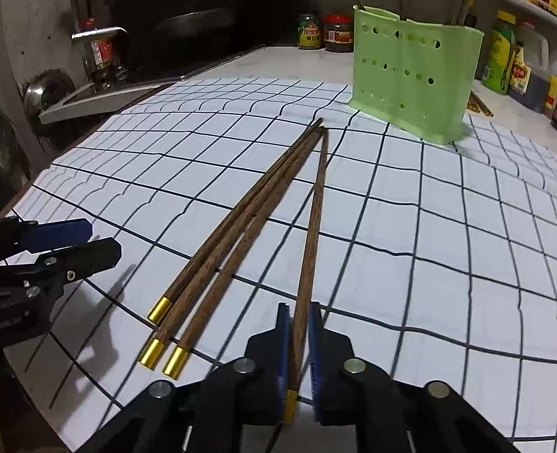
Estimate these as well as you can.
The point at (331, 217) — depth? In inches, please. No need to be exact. 7 in
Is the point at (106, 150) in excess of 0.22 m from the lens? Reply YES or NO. YES
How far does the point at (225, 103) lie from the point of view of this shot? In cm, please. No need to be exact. 33 cm
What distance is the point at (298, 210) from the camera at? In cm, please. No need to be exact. 18 cm
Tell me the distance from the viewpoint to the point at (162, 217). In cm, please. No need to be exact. 19 cm
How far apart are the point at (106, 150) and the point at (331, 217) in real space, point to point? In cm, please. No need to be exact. 30 cm
